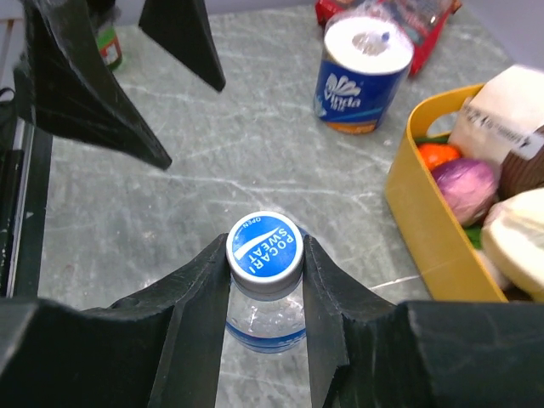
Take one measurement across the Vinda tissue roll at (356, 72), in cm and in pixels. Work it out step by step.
Real span ≈ 9.8 cm
Edges: (320, 61), (399, 85)
Span in the image = sqrt((399 - 320)^2 + (85 - 61)^2) = 83 px
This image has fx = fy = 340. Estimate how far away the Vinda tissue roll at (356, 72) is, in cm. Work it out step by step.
Depth = focal length * real span / span in the image = 340 * 9.8 / 83 = 40.1 cm
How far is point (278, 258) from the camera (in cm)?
12.3
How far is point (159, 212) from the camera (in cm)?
38.8
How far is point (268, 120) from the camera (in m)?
0.462
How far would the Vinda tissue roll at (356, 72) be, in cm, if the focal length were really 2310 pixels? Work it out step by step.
Depth = focal length * real span / span in the image = 2310 * 9.8 / 83 = 272.7 cm
